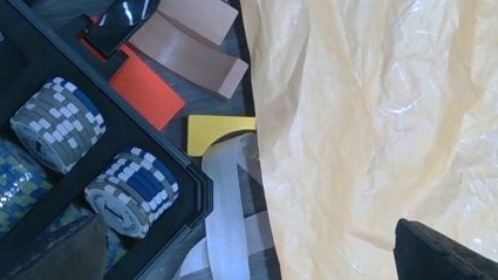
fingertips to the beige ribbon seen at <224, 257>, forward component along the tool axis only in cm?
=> around 7.6 cm
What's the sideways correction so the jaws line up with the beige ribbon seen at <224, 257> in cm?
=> left: 1.7 cm
